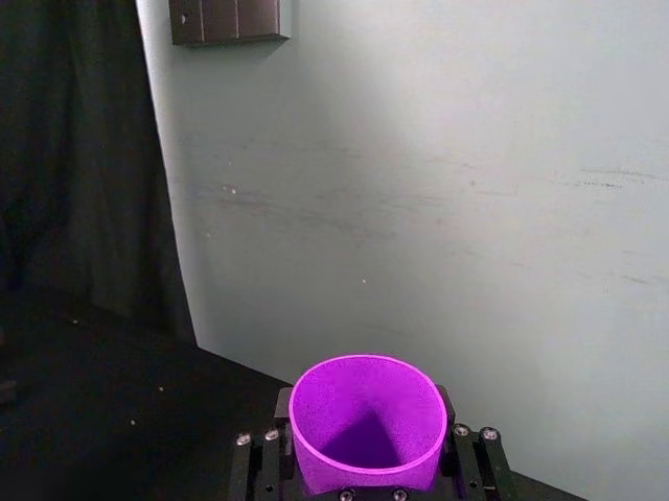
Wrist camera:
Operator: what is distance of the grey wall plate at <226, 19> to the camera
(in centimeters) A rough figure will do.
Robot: 75
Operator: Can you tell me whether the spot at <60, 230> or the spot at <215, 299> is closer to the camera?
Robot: spot at <60, 230>
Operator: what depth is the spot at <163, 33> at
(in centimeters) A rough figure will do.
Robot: 87
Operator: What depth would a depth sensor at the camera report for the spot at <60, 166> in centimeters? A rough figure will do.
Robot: 82
